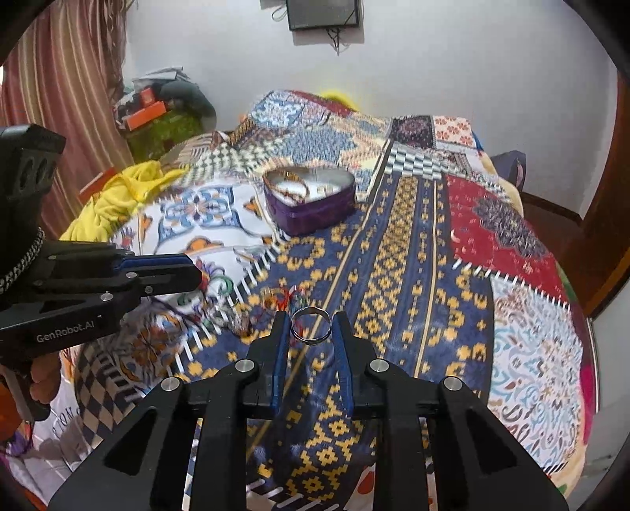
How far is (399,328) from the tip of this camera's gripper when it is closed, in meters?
0.062

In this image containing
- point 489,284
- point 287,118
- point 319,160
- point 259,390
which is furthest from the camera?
point 287,118

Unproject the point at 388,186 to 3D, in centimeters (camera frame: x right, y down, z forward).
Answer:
(10.1, -9.0, 28.0)

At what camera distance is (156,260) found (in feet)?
0.436

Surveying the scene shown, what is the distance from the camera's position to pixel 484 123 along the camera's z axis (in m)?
0.976

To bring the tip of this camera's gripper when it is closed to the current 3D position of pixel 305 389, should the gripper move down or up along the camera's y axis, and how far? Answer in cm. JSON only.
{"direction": "down", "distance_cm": 3.6}

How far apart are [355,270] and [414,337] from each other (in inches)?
2.68

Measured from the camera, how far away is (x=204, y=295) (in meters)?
0.169

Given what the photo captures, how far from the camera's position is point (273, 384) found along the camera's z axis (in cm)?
7.2

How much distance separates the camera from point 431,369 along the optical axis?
0.404 ft

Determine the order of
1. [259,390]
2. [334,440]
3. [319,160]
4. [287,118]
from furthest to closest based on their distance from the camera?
[287,118] > [319,160] > [334,440] > [259,390]

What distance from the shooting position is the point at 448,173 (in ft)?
0.996

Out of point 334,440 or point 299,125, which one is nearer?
point 334,440

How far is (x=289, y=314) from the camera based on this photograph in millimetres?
163

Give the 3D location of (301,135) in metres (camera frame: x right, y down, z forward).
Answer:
(-0.009, -0.222, 0.395)

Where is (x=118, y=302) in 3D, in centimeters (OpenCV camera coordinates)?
(-9.1, 2.1, 9.0)

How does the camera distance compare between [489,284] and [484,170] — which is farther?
[484,170]

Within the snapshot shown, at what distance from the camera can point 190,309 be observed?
0.160 metres

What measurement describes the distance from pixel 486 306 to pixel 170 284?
215mm

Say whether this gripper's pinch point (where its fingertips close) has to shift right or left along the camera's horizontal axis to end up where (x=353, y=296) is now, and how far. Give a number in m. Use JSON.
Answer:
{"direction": "right", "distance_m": 0.032}

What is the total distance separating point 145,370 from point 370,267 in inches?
7.05

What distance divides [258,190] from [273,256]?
11.9 centimetres

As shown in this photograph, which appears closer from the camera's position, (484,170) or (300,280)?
(300,280)

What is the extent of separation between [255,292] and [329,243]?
0.249ft

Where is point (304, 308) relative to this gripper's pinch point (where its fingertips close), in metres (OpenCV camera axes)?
(-0.003, -0.003, 0.033)

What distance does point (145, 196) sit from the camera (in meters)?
0.517

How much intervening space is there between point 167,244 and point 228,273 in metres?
0.073
